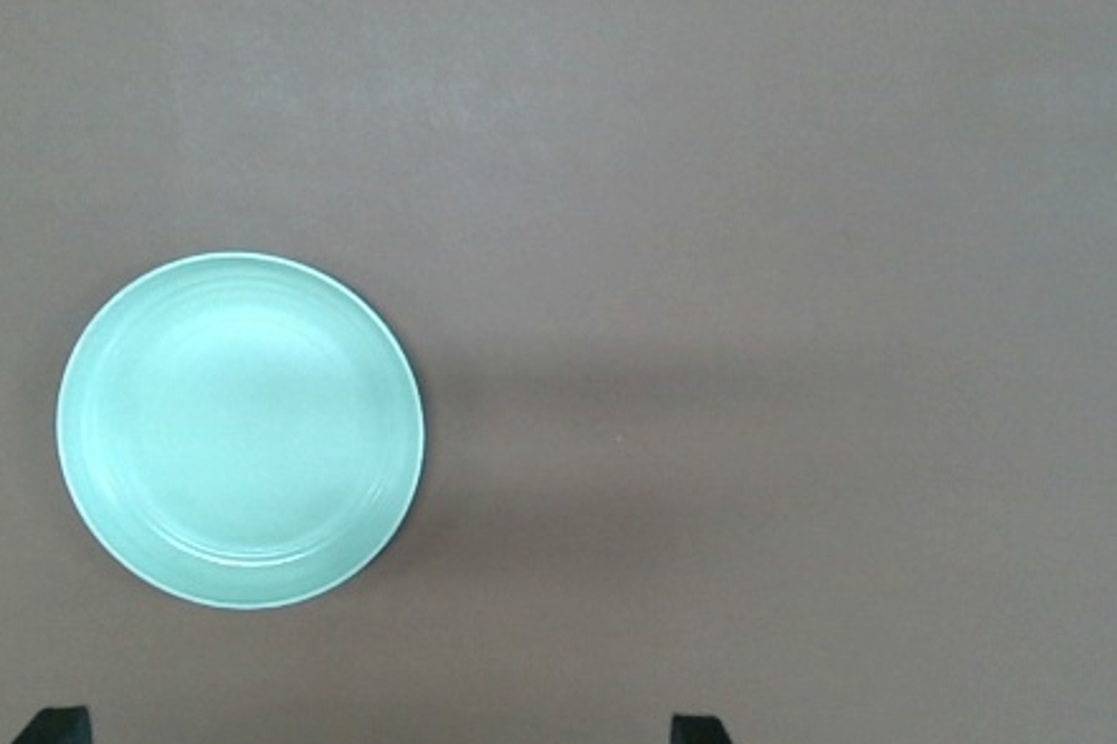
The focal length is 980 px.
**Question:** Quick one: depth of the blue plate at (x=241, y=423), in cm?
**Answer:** About 55.0 centimeters from the camera.

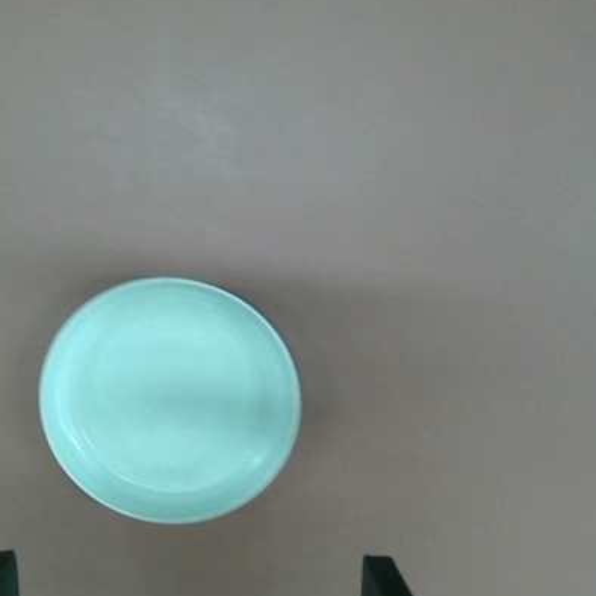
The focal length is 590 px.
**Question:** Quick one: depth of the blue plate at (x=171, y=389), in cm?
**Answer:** About 46.7 centimeters from the camera.

